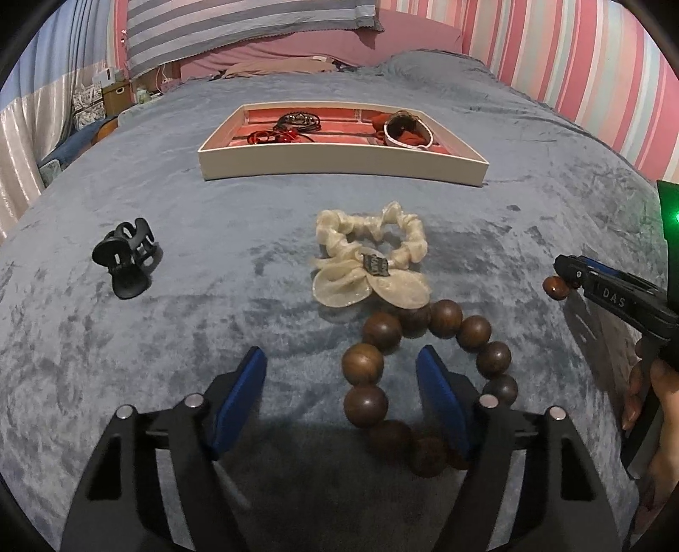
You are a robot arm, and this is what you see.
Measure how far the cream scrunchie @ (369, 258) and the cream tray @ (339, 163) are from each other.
152 mm.
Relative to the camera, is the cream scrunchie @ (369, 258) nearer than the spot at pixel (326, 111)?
Yep.
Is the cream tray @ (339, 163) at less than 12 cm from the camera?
Nope.
